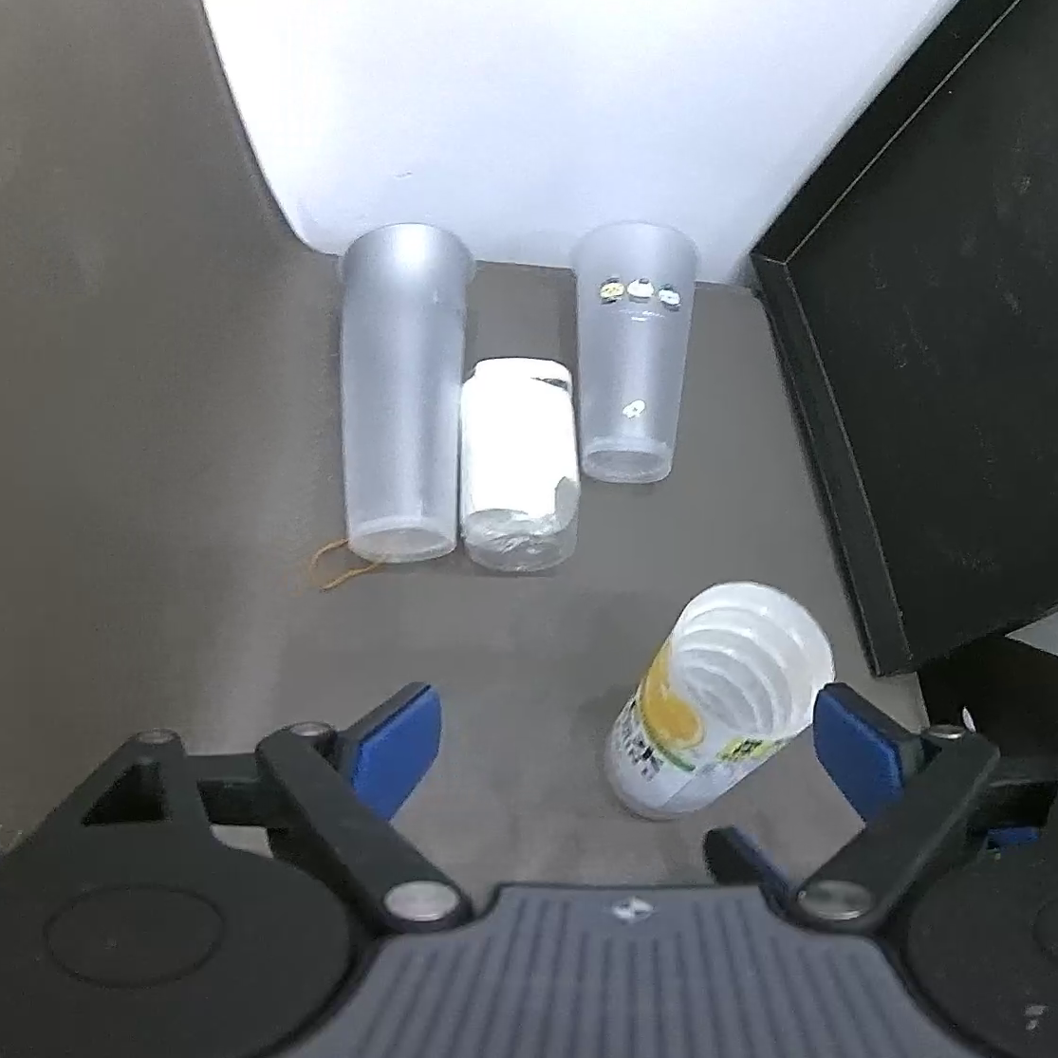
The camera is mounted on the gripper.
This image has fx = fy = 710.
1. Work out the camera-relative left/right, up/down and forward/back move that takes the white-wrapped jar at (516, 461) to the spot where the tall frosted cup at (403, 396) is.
0.060 metres to the left / 0.035 metres up / 0.000 metres forward
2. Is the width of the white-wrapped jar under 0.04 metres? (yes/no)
no
